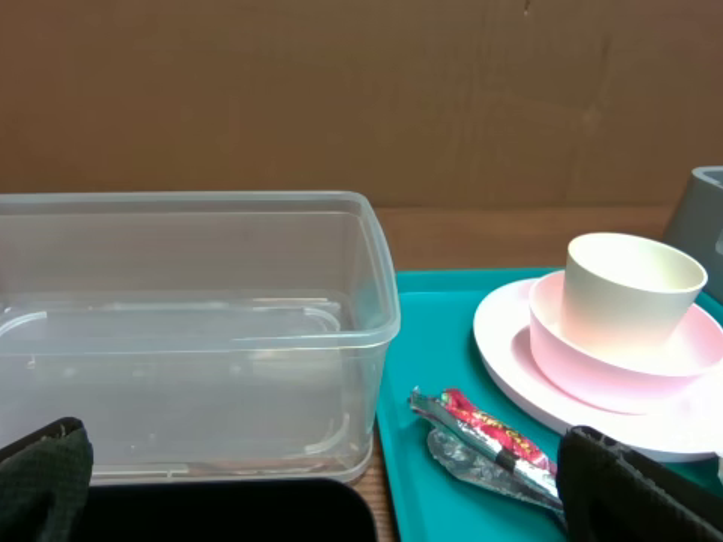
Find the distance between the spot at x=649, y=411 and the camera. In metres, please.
0.307m
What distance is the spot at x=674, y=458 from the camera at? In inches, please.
11.1in
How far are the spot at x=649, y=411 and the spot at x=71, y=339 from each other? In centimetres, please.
41.0cm
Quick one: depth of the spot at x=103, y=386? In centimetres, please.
23.4cm
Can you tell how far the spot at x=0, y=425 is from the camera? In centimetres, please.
24.4cm
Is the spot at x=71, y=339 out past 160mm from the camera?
yep
